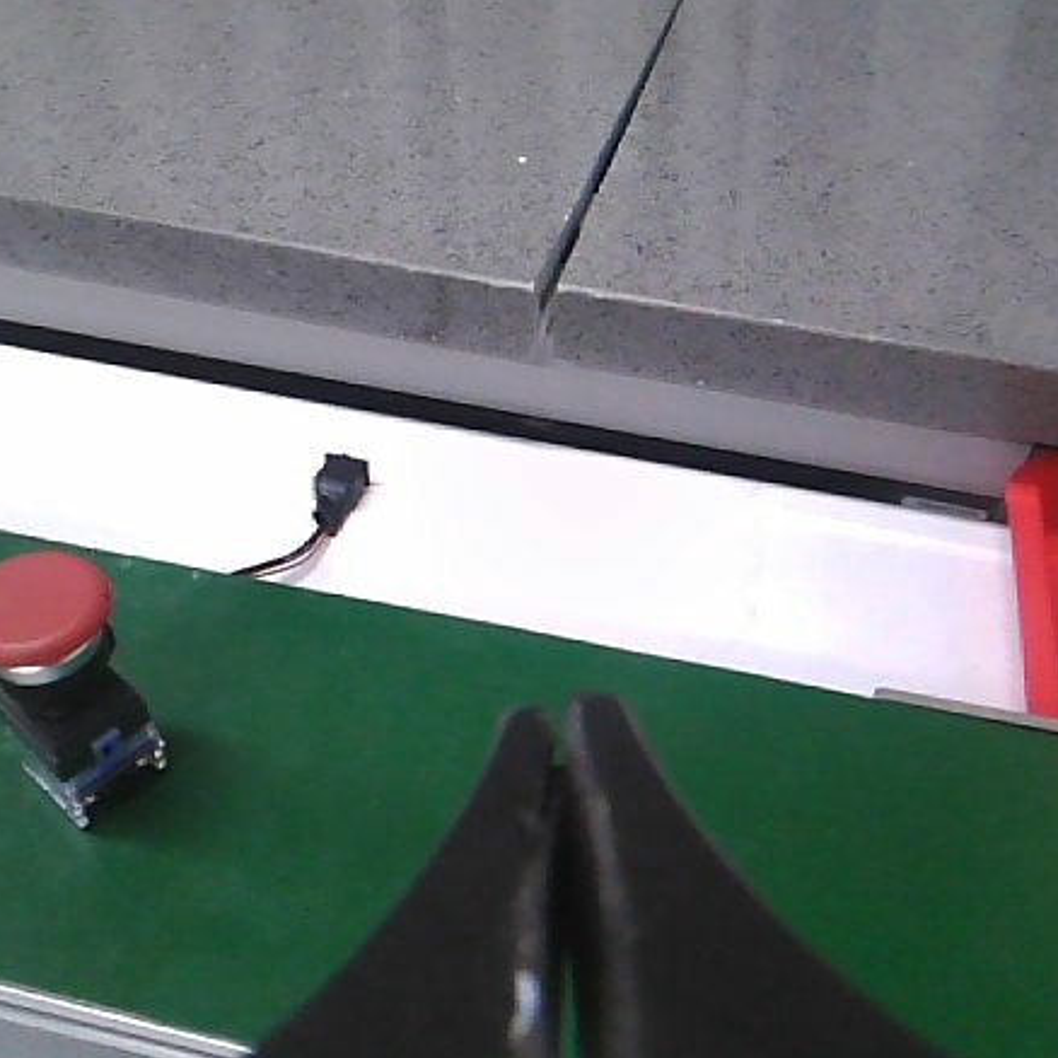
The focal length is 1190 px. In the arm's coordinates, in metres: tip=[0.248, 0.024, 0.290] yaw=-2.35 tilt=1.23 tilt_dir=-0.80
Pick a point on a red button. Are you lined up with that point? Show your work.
Red button: pixel (37, 607)
Spot straight below the gripper: below the picture
Gap right in the picture ~ -0.128 m
Gap up in the picture ~ 0.139 m
Picture right, in the arm's axes = (cos(yaw), sin(yaw)) = (cos(-2.35), sin(-2.35)) = (-0.703, -0.711)
Picture up, in the arm's axes = (-sin(yaw), cos(yaw)) = (0.711, -0.703)
Move = gap right * picture right + gap up * picture up = -0.128 * (-0.703, -0.711) + 0.139 * (0.711, -0.703) = (0.189, -0.007) m
Goal = tip + move = (0.248, 0.024) + (0.189, -0.007) = (0.437, 0.017) m
Distance to move = sqrt(0.189**2 + (-0.007)**2) = 0.189 m
Lined up (within 0.02 m)? 0.189 >= 0.02, so no
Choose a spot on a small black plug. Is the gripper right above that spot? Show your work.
Small black plug: pixel (344, 481)
Spot straight below the gripper: below the picture
Gap right in the picture ~ -0.088 m
Gap up in the picture ~ 0.336 m
Picture right, in the arm's axes = (cos(yaw), sin(yaw)) = (cos(-2.35), sin(-2.35)) = (-0.703, -0.711)
Picture up, in the arm's axes = (-sin(yaw), cos(yaw)) = (0.711, -0.703)
Move = gap right * picture right + gap up * picture up = -0.088 * (-0.703, -0.711) + 0.336 * (0.711, -0.703) = (0.301, -0.174) m
Goal = tip + move = (0.248, 0.024) + (0.301, -0.174) = (0.549, -0.150) m
Distance to move = sqrt(0.301**2 + (-0.174)**2) = 0.348 m
Lined up (within 0.02 m)? 0.348 >= 0.02, so no
